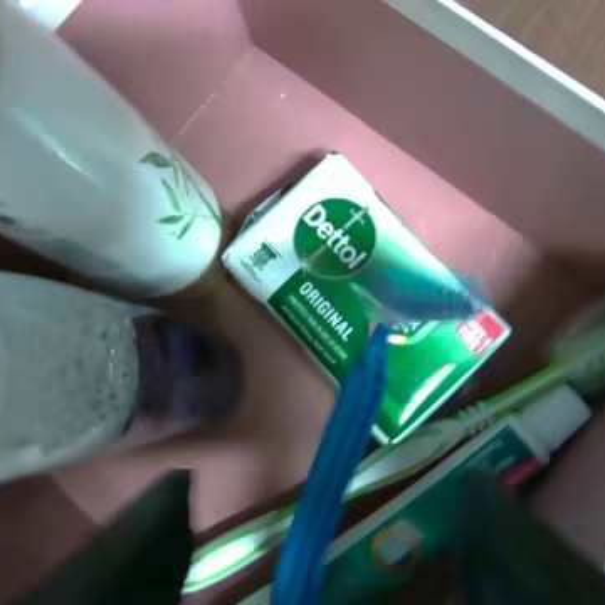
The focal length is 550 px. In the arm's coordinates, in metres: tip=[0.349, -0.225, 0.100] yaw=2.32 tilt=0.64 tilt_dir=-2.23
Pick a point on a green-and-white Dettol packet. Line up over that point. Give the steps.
Green-and-white Dettol packet: at (325, 234)
Going straight down, the gripper lands at: (343, 446)
Error right in the image ≈ -0.005 m
Error up in the image ≈ 0.071 m
Image right, in the arm's axes = (cos(yaw), sin(yaw)) = (cos(2.32), sin(2.32)) = (-0.681, 0.732)
Image up, in the arm's axes = (-sin(yaw), cos(yaw)) = (-0.732, -0.681)
Move = error right * image right + error up * image up = -0.005 * (-0.681, 0.732) + 0.071 * (-0.732, -0.681) = (-0.049, -0.052) m
New position = tip + move = (0.349, -0.225) + (-0.049, -0.052) = (0.300, -0.277) m
Distance to move = sqrt((-0.049)^2 + (-0.052)^2) = 0.071 m
Lined up before the move (within 0.02 m)? 0.071 >= 0.02, so no
